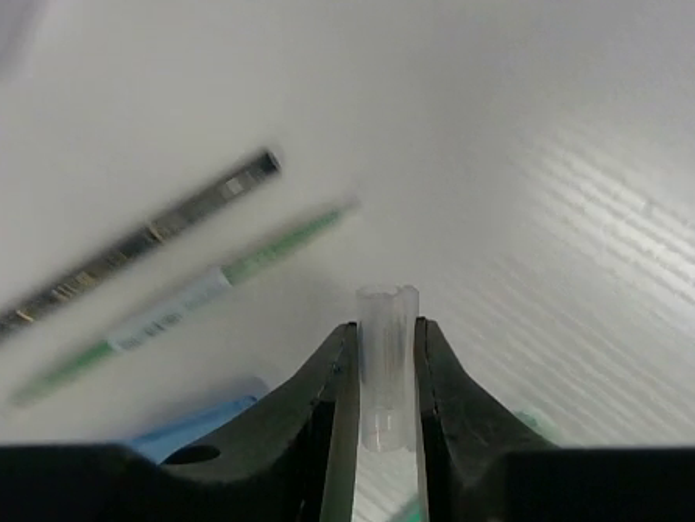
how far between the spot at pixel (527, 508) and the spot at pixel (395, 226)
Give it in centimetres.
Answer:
About 19.2 centimetres.
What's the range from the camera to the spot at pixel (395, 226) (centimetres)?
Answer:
Around 22.1 centimetres.
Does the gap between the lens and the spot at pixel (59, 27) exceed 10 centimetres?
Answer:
yes
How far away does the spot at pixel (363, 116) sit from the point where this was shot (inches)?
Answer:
The spot at pixel (363, 116) sits about 8.8 inches away.
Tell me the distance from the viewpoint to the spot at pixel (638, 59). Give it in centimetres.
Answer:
Roughly 20.8 centimetres.
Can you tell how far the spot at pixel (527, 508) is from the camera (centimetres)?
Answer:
Somewhere near 3.1 centimetres.
